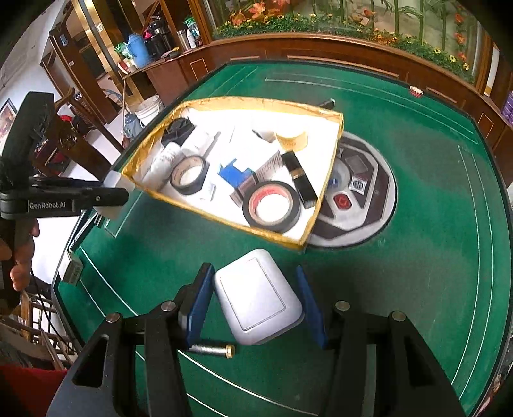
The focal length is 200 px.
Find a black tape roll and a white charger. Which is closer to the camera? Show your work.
Black tape roll: pixel (264, 189), depth ≈ 21.4 cm
White charger: pixel (260, 306), depth ≈ 8.4 cm
Comparison: 8.4 < 21.4
Closer to the camera: white charger
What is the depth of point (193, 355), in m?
0.160
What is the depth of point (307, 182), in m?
0.202
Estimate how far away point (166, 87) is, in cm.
125.9
